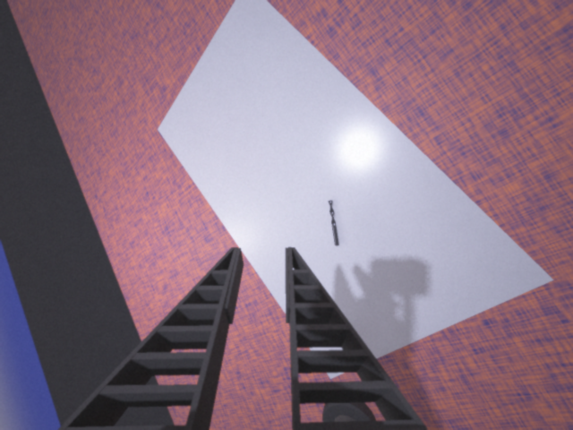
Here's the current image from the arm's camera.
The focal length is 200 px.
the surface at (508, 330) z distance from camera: 26 cm.
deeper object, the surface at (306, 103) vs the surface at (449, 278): The surface at (306, 103).
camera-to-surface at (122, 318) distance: 182 cm.
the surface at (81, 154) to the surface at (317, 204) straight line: 78 cm.
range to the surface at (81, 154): 63 cm.
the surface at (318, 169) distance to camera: 34 cm.
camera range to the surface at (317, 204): 35 cm.
